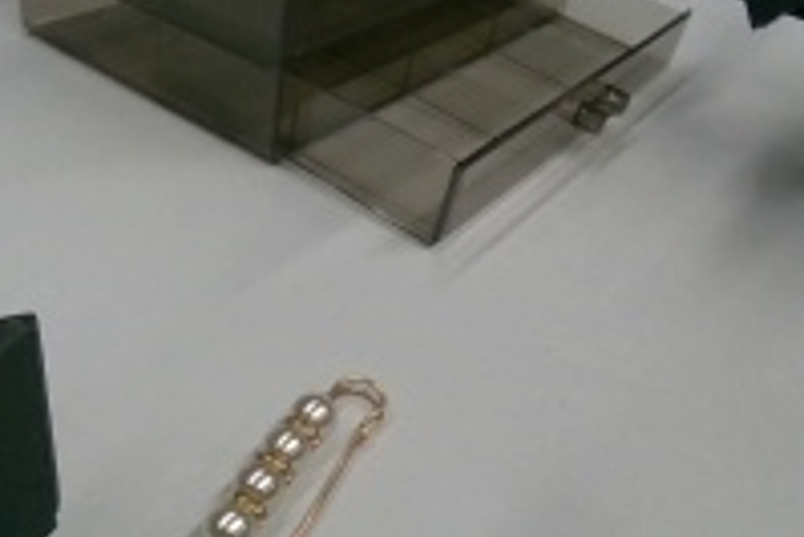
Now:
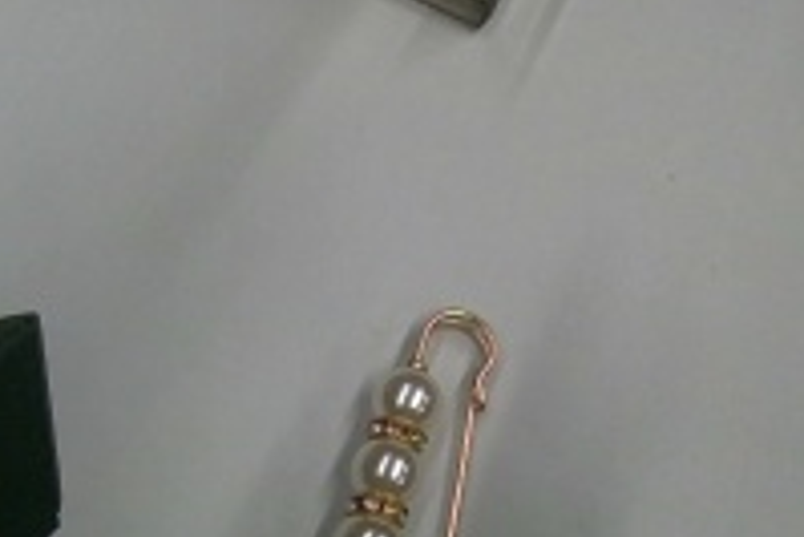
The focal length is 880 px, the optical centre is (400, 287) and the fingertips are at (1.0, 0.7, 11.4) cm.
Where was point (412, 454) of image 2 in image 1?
[306, 440]
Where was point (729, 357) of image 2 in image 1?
[563, 457]
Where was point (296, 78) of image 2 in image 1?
[298, 250]
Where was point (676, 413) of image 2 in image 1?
[513, 480]
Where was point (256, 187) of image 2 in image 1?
[248, 298]
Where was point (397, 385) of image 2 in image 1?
[307, 400]
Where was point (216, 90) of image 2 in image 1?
[242, 246]
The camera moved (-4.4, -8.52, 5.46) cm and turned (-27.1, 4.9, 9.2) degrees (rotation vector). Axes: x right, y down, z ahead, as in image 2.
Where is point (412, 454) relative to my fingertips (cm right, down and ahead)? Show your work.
Match in image 1: (306, 440)
Lens distortion: small
Without the rotation = (306, 440) rotated by (27.1, -4.9, -9.2) degrees = (216, 35)
Disparity in y = 35 - 454 = -419 px
Pixels from centre = 35 - 287 = -252 px
Depth = (focal length * move down - pixels from centre * move ahead) / disparity = (880 * (-8.52) - (-252) * 5.46) / (-419) = (-7497.6 - (-1375.92)) / (-419) = -6121.68 / (-419) = 14.6 cm
Right of the camera = (x - centre x) * depth / focal length = (412 - 400) * 14.6 / 880 = 0.2 cm
Down from the camera = (y - centre y) * depth / focal length = (454 - 287) * 14.6 / 880 = 2.8 cm
Offset = (right, down, depth) - fingertips = (0.2, 2.8, 14.6) - (1.0, 0.7, 11.4) = (-0.8, 2.1, 3.2) cm
Between the fingers? no
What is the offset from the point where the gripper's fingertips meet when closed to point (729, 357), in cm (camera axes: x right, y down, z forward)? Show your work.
Match in image 1: (563, 457)
Lens distortion: small
Without the rotation = (563, 457) rotated by (27.1, -4.9, -9.2) degrees = (480, 11)
Disparity in y = 11 - 357 = -346 px
Pixels from centre = 11 - 287 = -276 px
Depth = (focal length * move down - pixels from centre * move ahead) / disparity = (880 * (-8.52) - (-276) * 5.46) / (-346) = (-7497.6 - (-1506.96)) / (-346) = -5990.64 / (-346) = 17.3 cm
Right of the camera = (x - centre x) * depth / focal length = (729 - 400) * 17.3 / 880 = 6.5 cm
Down from the camera = (y - centre y) * depth / focal length = (357 - 287) * 17.3 / 880 = 1.4 cm
Offset = (right, down, depth) - fingertips = (6.5, 1.4, 17.3) - (1.0, 0.7, 11.4) = (5.5, 0.7, 5.9) cm
Between the fingers? no
